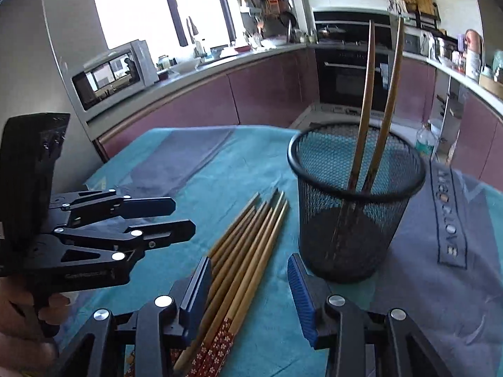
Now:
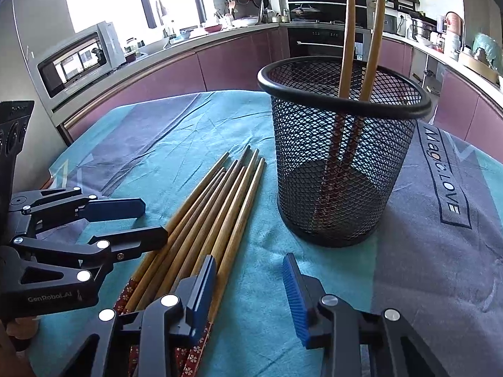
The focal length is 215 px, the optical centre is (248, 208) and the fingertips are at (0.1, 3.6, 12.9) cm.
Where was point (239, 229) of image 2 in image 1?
[263, 262]
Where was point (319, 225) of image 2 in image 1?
[330, 262]
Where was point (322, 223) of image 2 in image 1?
[333, 261]
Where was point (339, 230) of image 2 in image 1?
[346, 268]
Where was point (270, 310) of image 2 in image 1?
[284, 329]
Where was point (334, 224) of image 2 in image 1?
[343, 262]
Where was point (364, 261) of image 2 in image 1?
[364, 294]
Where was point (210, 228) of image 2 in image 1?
[241, 261]
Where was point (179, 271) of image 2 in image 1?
[214, 294]
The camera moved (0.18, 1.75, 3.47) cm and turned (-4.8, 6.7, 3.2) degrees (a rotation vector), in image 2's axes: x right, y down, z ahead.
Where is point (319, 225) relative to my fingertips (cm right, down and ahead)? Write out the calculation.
In image 1: (330, 262)
Lens distortion: too large to triangulate
Depth by eye ~ 12.2 cm
Right of the camera ~ 4.2 cm
Down from the camera ~ 1.0 cm
Offset = (right, down, depth) - fingertips = (4.2, 1.0, 12.2) - (0.1, 3.6, 12.9) = (4.1, -2.6, -0.7) cm
Between the fingers? no
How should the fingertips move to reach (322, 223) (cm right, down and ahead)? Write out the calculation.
In image 1: (333, 261)
Lens distortion: too large to triangulate
Depth by eye ~ 12.0 cm
Right of the camera ~ 4.3 cm
Down from the camera ~ 0.9 cm
Offset = (right, down, depth) - fingertips = (4.3, 0.9, 12.0) - (0.1, 3.6, 12.9) = (4.2, -2.7, -0.9) cm
Between the fingers? no
